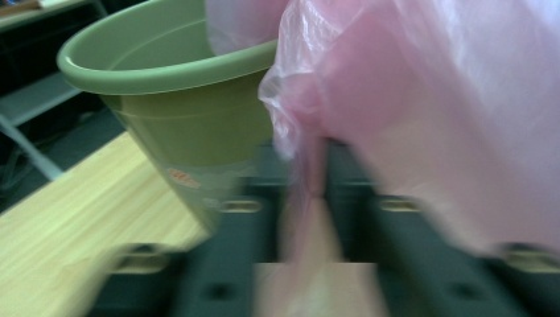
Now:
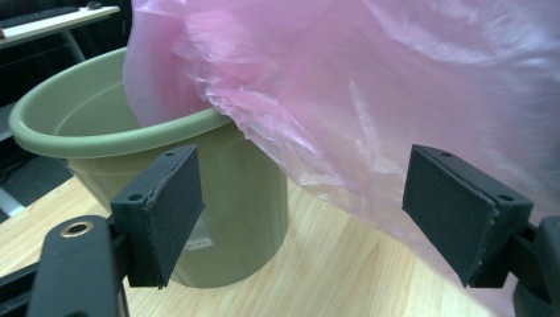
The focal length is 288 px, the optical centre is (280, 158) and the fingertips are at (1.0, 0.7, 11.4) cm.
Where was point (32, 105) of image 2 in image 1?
[84, 42]
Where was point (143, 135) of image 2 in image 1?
[218, 63]
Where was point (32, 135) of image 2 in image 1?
[82, 71]
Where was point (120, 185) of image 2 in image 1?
[175, 132]
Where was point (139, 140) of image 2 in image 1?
[211, 70]
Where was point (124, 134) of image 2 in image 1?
[195, 63]
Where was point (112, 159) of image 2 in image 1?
[170, 98]
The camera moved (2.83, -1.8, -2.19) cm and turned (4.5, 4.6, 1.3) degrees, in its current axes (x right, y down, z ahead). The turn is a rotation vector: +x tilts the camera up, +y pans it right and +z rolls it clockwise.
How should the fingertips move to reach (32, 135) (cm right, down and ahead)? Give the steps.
Same point in image 1: (82, 71)
Lens distortion: small
Without the rotation = (82, 71) rotated by (-4.5, -4.6, -1.3) degrees = (49, 96)
Disparity in y = 96 - 135 = -39 px
Pixels from centre = 96 - 158 = -62 px
Depth = (focal length × move down - pixels from centre × move ahead) / disparity = (288 × (-1.8) - (-62) × (-2.19)) / (-39) = (-518.4 - 135.78) / (-39) = -654.18 / (-39) = 16.8 cm
Right of the camera ≈ -14.7 cm
Down from the camera ≈ -1.4 cm
From the fingertips = (right, down, depth) - fingertips = (-14.7, -1.4, 16.8) - (1.0, 0.7, 11.4) = (-15.7, -2.1, 5.4) cm
Is that point where the fingertips would close? no
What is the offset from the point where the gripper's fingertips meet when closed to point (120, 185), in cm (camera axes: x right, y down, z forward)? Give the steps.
Same point in image 1: (175, 132)
Lens distortion: small
Without the rotation = (175, 132) rotated by (-4.5, -4.6, -1.3) degrees = (148, 157)
Disparity in x = 148 - 120 = 28 px
Pixels from centre = 148 - 280 = -132 px
Depth = (focal length × move right - pixels from centre × move ahead) / disparity = (288 × 2.83 - (-132) × (-2.19)) / 28 = (815.04 - 289.08) / 28 = 525.96 / 28 = 18.8 cm
Right of the camera = (x - centre x) × depth / focal length = (120 - 280) × 18.8 / 288 = -10.4 cm
Down from the camera = (y - centre y) × depth / focal length = (185 - 158) × 18.8 / 288 = 1.8 cm
From the fingertips = (right, down, depth) - fingertips = (-10.4, 1.8, 18.8) - (1.0, 0.7, 11.4) = (-11.4, 1.1, 7.4) cm
Is that point where the fingertips would close? no
